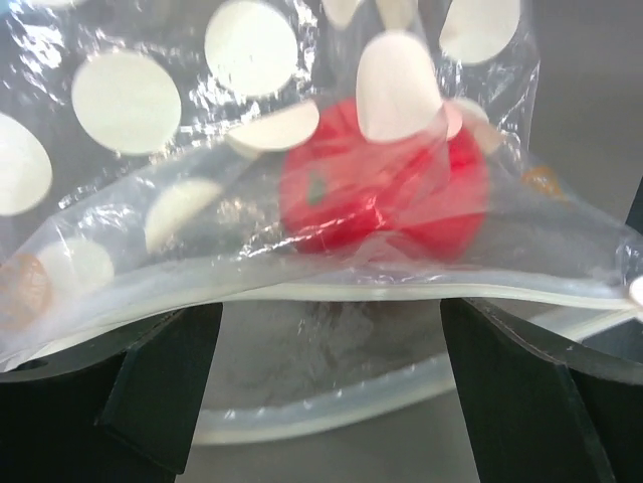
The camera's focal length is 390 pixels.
The distance from the camera to the surface at (21,406) is 5.5 cm.
Relative to the camera, the red fruit at (387,186) sits at a depth of 12.8 cm.
The z-distance from the camera to the surface at (235,289) is 11.9 cm.
